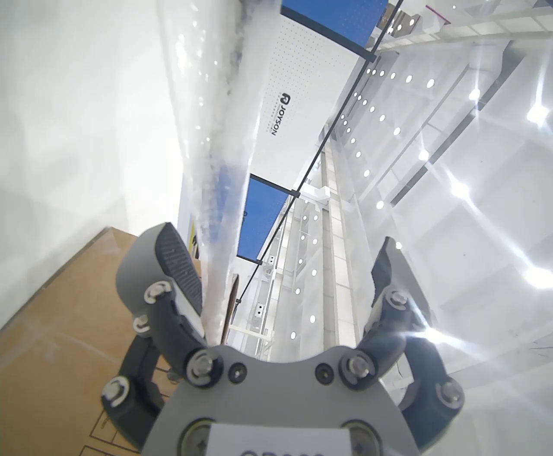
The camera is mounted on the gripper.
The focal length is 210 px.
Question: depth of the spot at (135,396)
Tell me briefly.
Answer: About 61 mm from the camera.

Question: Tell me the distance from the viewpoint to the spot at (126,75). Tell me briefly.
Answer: About 172 mm from the camera.

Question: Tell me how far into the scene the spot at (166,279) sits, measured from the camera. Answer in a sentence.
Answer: The spot at (166,279) sits about 81 mm away.

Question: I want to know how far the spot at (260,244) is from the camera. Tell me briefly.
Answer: Around 3173 mm.

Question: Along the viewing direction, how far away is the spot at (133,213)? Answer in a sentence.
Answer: The depth is 271 mm.

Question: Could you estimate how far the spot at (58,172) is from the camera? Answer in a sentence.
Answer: It's roughly 148 mm from the lens.

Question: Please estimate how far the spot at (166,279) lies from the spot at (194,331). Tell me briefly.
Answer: Roughly 24 mm in a straight line.

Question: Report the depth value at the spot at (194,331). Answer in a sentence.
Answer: That's 76 mm.

